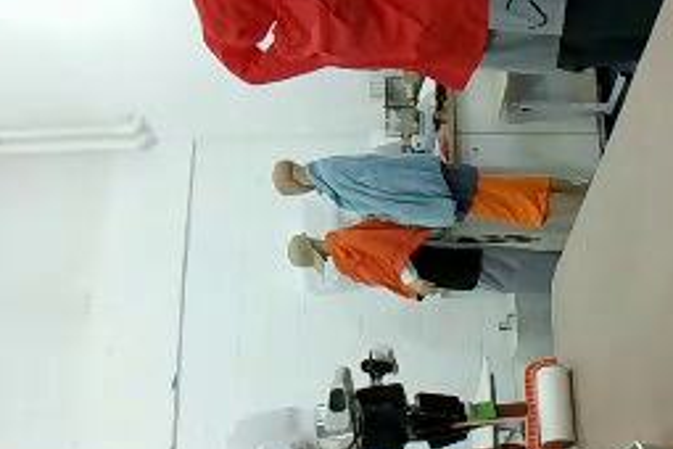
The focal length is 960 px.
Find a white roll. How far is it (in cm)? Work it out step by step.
Position in the image: (552, 389)
Edges: (555, 365), (555, 445)
Size in pixels = 445 - 365 = 80 px
Physical size ≈ 10.3 cm
Depth = focal length * physical size / size in pixels = 960 * 10.3 / 80 = 123.6 cm
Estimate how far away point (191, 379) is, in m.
5.031
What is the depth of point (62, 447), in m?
4.656
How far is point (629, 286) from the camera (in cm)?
90.7
